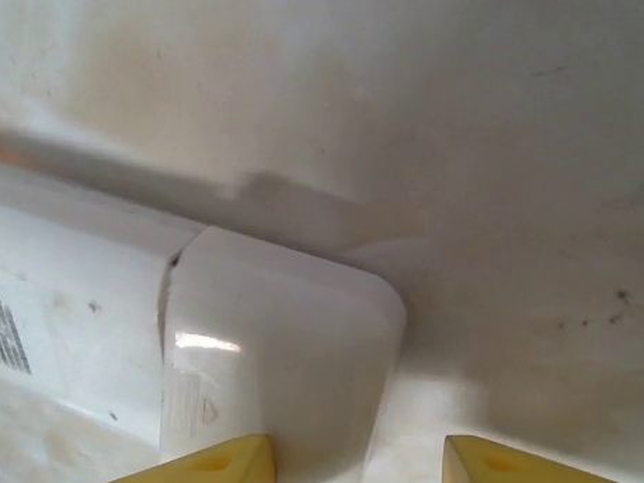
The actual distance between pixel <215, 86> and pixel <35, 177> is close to five centimetres.
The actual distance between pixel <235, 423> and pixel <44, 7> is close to eight centimetres.
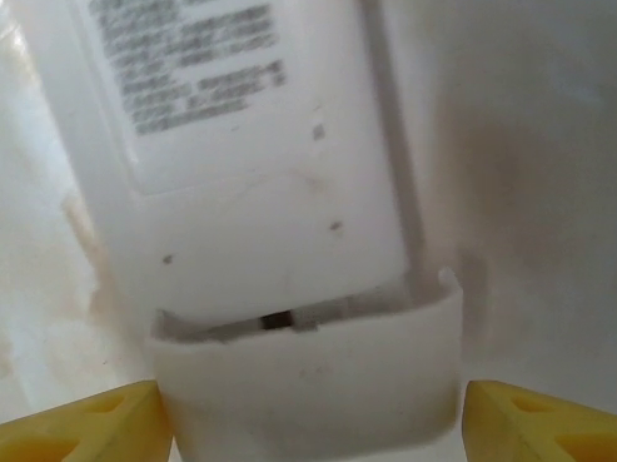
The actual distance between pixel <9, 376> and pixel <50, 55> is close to seven centimetres.
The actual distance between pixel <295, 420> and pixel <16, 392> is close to seven centimetres.
